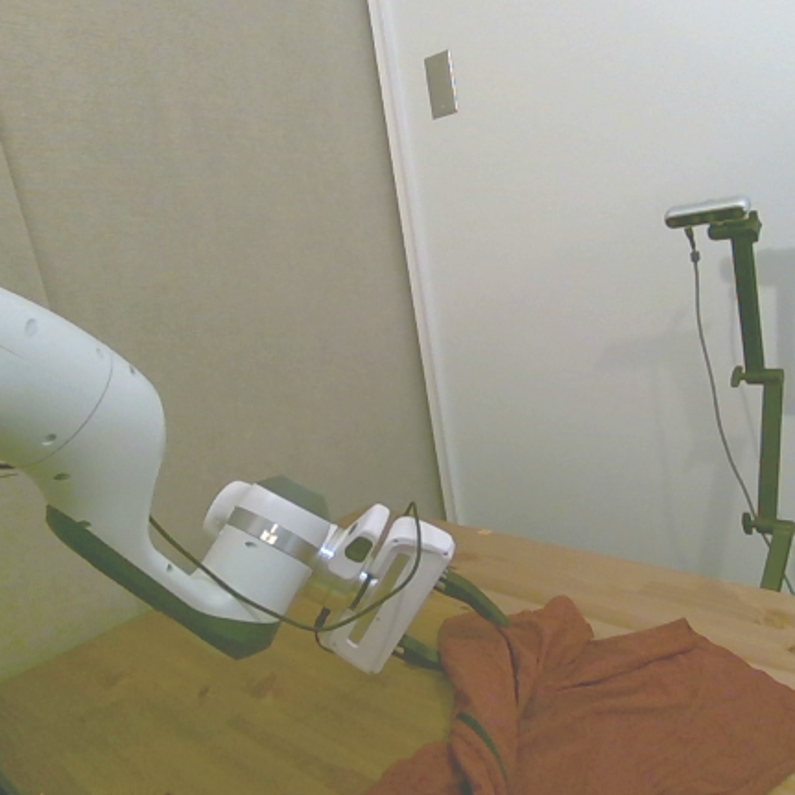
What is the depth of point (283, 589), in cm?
69.6
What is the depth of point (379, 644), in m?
0.837
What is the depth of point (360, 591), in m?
0.801
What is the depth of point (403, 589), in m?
0.809
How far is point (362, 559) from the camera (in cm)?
78.2
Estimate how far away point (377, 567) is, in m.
0.794
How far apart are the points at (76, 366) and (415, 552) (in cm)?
40.1
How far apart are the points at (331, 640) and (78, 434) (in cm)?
42.8
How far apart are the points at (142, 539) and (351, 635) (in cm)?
32.2
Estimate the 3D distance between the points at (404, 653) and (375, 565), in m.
0.132
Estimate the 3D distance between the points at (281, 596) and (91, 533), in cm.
19.5
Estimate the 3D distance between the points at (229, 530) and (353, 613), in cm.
19.4
